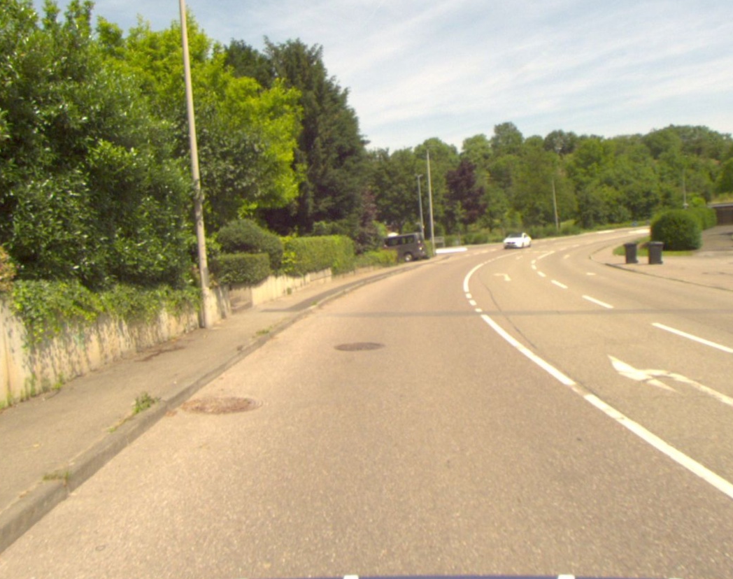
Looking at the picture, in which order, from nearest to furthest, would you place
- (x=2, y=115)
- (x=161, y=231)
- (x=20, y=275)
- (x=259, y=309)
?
(x=2, y=115)
(x=20, y=275)
(x=161, y=231)
(x=259, y=309)

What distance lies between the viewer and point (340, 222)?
26.9m

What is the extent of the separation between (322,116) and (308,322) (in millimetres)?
15301

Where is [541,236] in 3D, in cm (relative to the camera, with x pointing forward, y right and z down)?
(7915, 2140, -672)

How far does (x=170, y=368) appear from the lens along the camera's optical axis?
8481mm

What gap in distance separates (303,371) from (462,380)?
2104mm

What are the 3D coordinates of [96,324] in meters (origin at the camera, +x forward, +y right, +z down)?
(7.58, -3.26, 0.41)

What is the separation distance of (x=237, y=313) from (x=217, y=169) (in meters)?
3.79

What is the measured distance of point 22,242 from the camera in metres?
7.11

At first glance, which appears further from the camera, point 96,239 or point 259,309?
point 259,309

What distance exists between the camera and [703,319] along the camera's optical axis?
13560 mm

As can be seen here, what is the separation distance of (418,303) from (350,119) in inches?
557

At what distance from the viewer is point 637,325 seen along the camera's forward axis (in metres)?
13.0

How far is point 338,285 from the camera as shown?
76.8 feet

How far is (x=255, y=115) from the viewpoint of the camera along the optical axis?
58.5 feet

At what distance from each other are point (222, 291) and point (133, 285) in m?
4.27

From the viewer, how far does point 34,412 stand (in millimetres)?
6381

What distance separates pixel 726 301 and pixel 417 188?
206 feet

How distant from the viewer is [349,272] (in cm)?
2719

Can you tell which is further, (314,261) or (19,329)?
(314,261)

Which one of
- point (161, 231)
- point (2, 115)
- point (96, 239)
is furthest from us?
point (161, 231)

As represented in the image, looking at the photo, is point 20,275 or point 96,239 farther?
point 96,239

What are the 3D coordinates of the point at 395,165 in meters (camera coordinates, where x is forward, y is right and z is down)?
(77.55, 3.41, -15.32)
